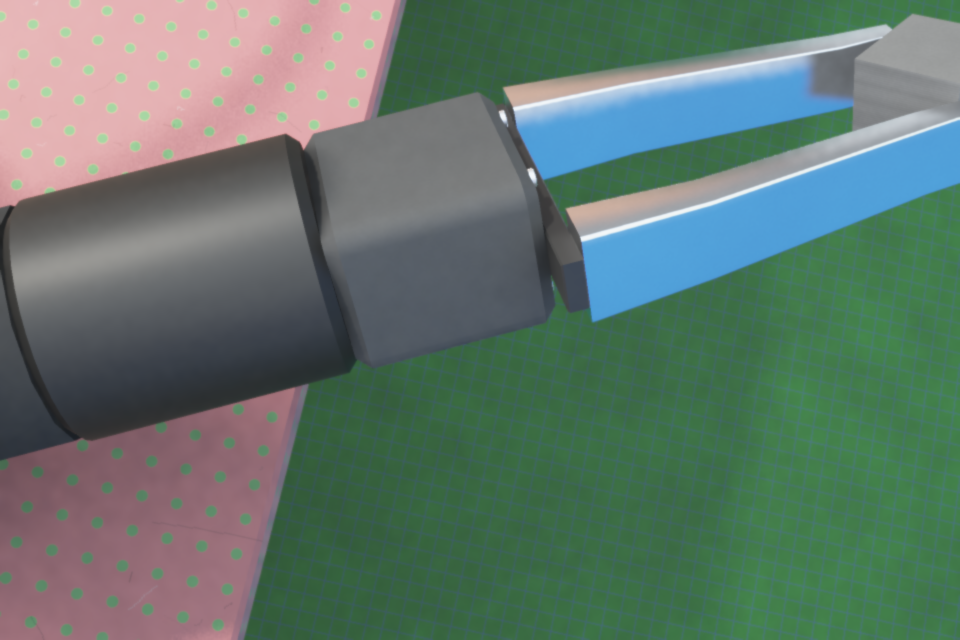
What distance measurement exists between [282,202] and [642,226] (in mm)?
89

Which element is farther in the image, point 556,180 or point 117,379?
point 556,180

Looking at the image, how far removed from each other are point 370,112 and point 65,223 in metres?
0.166

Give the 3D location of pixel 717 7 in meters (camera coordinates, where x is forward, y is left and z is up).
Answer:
(1.138, -0.228, 0.300)

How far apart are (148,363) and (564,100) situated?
0.140m

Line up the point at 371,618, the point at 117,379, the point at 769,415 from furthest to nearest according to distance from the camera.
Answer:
1. the point at 769,415
2. the point at 371,618
3. the point at 117,379

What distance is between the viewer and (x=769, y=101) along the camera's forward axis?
35.5 centimetres

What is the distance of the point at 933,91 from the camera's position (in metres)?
0.317

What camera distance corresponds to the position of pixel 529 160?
331 mm

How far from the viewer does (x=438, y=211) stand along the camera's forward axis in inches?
11.50

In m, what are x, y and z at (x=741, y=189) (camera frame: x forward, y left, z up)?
(0.295, -0.065, 0.033)

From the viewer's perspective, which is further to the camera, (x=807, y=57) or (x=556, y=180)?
(x=556, y=180)

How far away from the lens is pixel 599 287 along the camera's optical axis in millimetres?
297

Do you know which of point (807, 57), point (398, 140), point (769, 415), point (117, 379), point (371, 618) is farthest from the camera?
point (769, 415)

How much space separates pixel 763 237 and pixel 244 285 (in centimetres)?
13.2

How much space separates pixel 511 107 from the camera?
348mm

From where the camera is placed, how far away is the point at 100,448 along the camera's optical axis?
0.405 metres

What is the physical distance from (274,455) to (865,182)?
0.709 ft

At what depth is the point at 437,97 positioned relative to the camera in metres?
1.093

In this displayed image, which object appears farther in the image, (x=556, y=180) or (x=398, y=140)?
(x=556, y=180)

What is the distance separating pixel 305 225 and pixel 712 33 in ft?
3.004

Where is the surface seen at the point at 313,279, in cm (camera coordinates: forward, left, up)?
(29.3, 4.1, 1.0)

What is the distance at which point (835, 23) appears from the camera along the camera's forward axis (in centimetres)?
114.7
